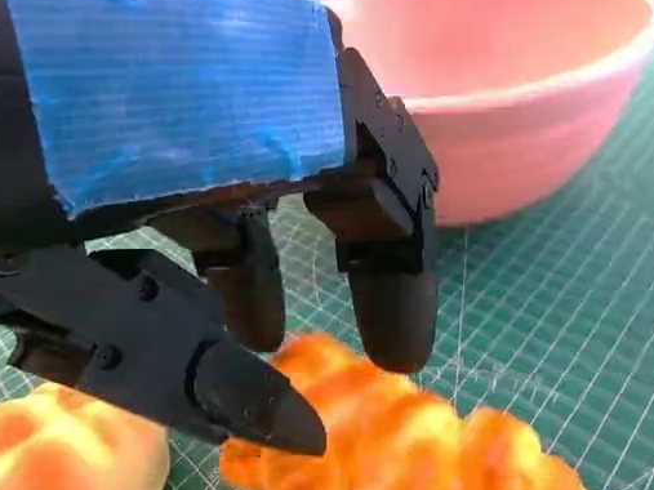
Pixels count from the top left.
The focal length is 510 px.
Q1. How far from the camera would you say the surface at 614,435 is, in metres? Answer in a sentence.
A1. Seen from the camera, the surface at 614,435 lies at a depth of 0.172 m.

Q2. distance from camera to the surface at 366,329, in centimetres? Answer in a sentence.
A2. In this image, the depth of the surface at 366,329 is roughly 14.3 cm.

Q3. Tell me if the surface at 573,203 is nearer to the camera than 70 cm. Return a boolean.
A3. true

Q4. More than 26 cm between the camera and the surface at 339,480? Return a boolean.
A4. false

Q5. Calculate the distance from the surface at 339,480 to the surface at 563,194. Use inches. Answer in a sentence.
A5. The direct distance between the surface at 339,480 and the surface at 563,194 works out to 8.6 in.

